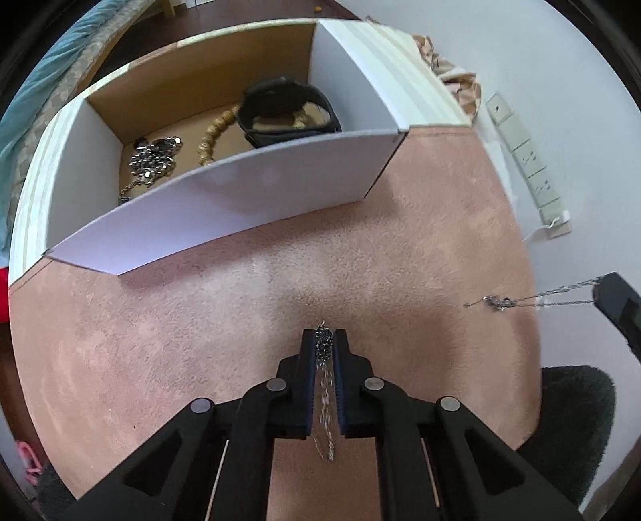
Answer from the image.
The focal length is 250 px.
[request] How far off is the black watch seen at (289, 108) from whoever took this picture?
[reply] 14.4 cm
[request] what depth is the white box seen at (224, 200) at
[reply] 9.8 cm
[request] Is the spot at pixel (482, 119) or is the pink rug seen at (200, 341) the farther one from the camera?
[reply] The spot at pixel (482, 119)
[request] Say the depth of the dark little pendant seen at (323, 341).
[reply] 12.8 cm
[request] How far into the scene is the spot at pixel (460, 162), counting from the camera?
[reply] 17.4 cm
[request] The white box seen at (224, 200) to the dark little pendant seen at (323, 341), how far?
[reply] 8.6 cm
[request] Let me know the depth of the spot at pixel (269, 95).
[reply] 13.0 cm
[request] Now determine: the spot at pixel (312, 129) or the spot at pixel (309, 400), which is farther from the camera?
[reply] The spot at pixel (312, 129)
